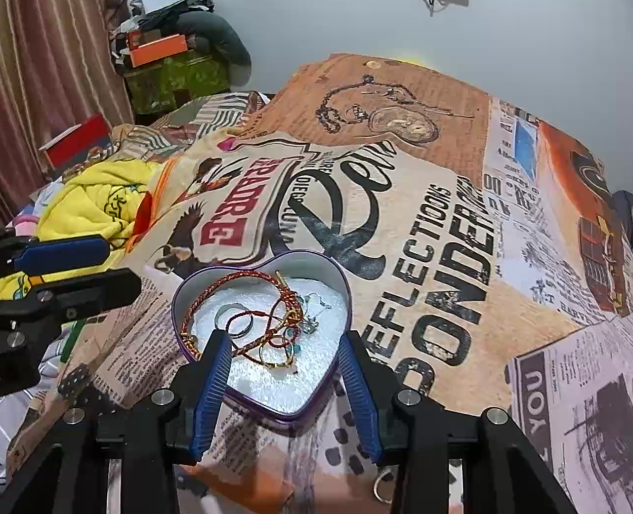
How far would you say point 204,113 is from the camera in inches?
36.65

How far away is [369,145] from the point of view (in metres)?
0.362

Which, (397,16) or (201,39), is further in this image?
(201,39)

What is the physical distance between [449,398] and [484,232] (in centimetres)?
14.2

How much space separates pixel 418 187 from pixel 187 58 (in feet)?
4.941

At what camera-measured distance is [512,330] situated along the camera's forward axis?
0.176 metres

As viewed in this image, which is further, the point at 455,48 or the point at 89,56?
the point at 89,56

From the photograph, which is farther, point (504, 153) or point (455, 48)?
point (455, 48)

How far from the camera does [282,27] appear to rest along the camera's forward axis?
3.997 feet

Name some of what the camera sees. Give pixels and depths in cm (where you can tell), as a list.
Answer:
- purple heart-shaped tin [292,418]: 12.4 cm
- small metal ring [383,486]
- gold ring [278,361]
- silver ring [228,319]

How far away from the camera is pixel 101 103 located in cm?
126.2

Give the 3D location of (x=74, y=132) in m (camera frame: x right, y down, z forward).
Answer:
(-0.886, -0.484, 0.806)

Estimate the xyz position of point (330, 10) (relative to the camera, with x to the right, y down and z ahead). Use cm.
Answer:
(10.4, -114.0, 107.4)

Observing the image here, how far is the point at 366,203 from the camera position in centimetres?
24.7

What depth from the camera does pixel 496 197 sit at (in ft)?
1.197

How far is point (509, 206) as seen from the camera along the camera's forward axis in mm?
348

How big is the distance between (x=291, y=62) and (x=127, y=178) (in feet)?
4.283

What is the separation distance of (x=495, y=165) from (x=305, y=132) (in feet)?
1.078
